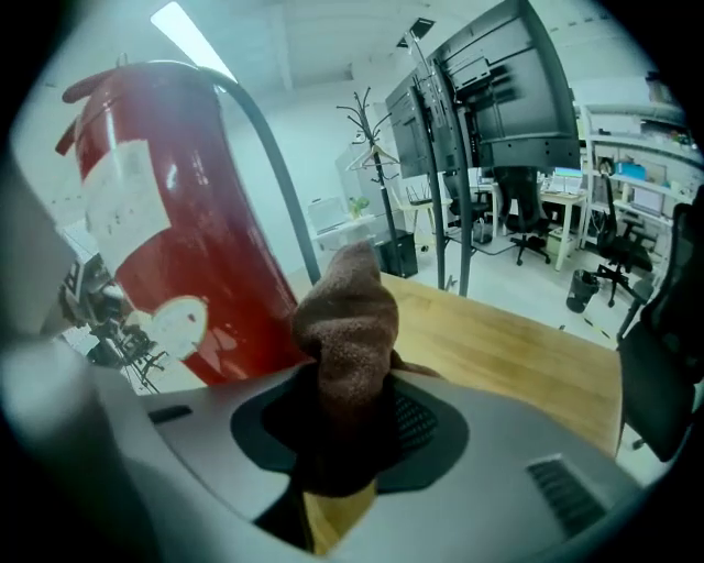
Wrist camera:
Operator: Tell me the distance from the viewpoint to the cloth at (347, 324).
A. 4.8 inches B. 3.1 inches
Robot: B
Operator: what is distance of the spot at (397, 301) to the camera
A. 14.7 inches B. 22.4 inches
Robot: A
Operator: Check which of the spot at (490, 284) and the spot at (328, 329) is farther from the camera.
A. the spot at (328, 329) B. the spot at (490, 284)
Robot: B
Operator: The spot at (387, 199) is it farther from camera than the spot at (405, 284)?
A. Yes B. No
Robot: A
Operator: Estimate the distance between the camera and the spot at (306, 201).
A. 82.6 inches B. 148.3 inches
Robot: A
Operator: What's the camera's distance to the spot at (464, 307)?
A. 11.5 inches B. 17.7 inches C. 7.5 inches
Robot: A
